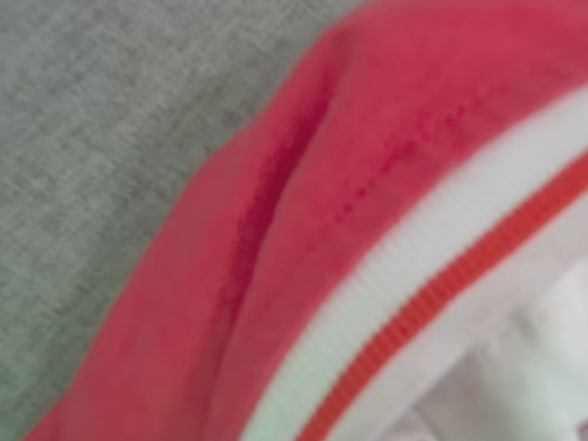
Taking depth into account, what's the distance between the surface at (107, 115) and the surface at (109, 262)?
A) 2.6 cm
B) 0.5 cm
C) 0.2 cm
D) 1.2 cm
A
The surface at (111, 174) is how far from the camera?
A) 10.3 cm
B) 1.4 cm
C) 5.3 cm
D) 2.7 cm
A
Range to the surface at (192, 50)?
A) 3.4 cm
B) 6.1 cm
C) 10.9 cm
C
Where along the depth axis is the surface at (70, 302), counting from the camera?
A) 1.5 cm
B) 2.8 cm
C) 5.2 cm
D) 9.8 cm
D
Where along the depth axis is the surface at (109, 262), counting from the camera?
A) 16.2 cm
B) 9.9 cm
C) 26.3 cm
B
